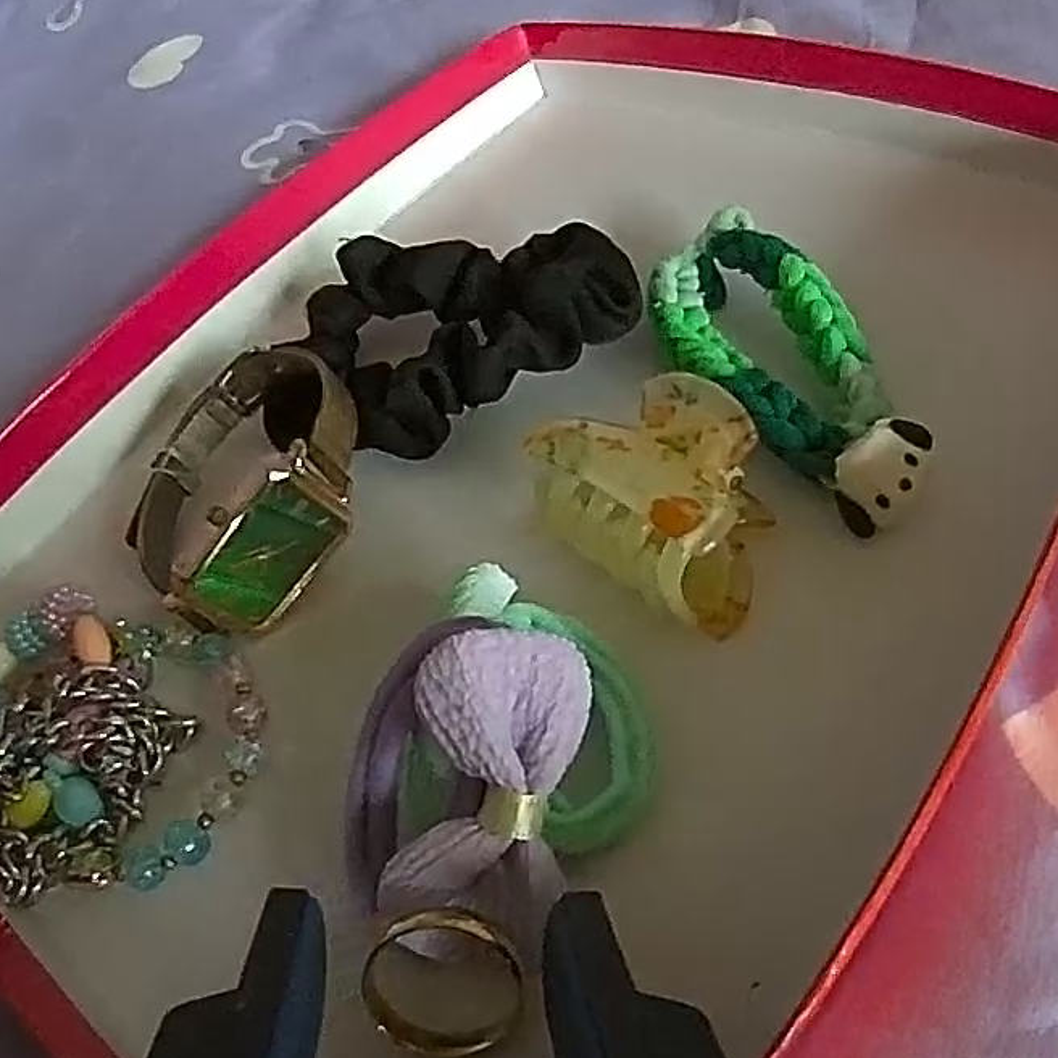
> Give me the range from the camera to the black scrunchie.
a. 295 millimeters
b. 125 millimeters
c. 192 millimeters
c
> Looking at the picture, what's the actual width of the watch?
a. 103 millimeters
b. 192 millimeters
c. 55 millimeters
c
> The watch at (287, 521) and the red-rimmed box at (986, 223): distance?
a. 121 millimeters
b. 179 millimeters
b
